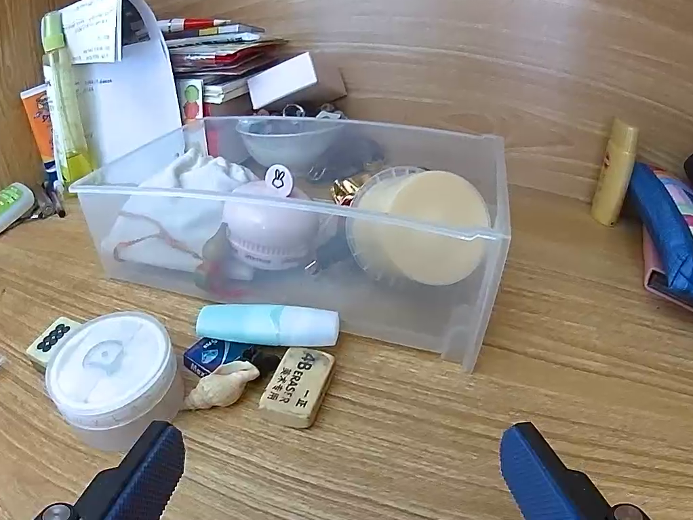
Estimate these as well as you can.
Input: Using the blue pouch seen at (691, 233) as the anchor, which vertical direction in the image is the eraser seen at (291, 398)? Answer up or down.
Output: Down.
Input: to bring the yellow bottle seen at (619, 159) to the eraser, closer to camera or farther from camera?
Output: Closer.
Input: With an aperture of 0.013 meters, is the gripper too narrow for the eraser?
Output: Yes.
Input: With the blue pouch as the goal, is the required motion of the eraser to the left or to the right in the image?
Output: Right.
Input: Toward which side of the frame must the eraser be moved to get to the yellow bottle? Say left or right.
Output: Right.
